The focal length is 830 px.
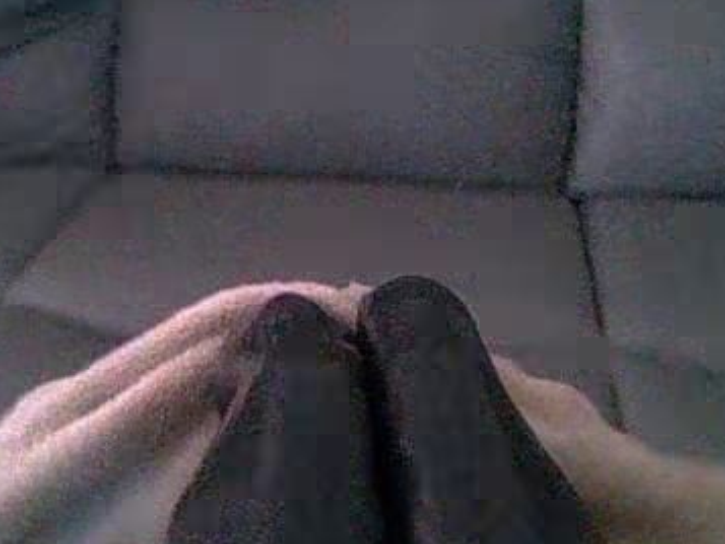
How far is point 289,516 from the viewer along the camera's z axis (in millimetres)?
59

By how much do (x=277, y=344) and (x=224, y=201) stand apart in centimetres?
83.4

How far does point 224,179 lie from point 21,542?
87.7 centimetres

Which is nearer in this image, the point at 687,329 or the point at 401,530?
the point at 401,530

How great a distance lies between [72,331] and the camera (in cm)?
72.1

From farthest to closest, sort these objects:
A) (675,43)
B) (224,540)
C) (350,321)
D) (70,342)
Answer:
(675,43) > (70,342) > (350,321) > (224,540)

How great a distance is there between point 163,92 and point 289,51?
0.526ft

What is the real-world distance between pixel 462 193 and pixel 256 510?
0.88 metres

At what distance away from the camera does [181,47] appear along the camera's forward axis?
95.1 centimetres

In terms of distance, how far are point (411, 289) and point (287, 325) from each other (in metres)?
0.02

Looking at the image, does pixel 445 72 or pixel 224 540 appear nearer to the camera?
pixel 224 540

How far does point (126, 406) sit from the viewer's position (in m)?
0.10

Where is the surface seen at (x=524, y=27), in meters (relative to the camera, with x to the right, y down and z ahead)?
(0.177, -0.272, 0.922)

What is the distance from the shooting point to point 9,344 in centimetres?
69.5

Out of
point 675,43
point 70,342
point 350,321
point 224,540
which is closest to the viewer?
point 224,540

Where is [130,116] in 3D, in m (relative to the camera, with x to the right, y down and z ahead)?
(-0.284, -0.190, 0.974)

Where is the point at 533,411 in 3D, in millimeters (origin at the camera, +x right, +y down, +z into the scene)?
(21, 17, 105)

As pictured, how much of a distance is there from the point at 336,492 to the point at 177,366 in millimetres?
42

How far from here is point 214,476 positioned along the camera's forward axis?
2.65 inches

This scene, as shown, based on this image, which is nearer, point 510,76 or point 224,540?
point 224,540

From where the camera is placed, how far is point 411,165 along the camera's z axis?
0.94 meters

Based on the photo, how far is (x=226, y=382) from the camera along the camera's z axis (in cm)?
9.8

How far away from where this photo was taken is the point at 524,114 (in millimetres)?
929
